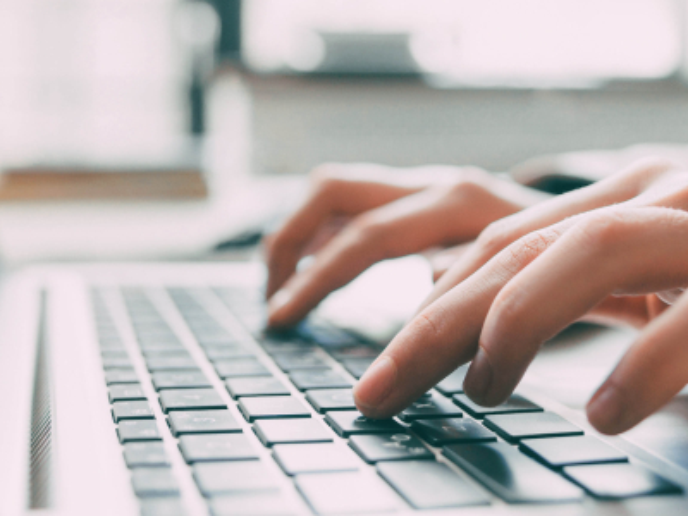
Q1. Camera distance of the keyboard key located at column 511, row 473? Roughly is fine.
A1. 266 millimeters.

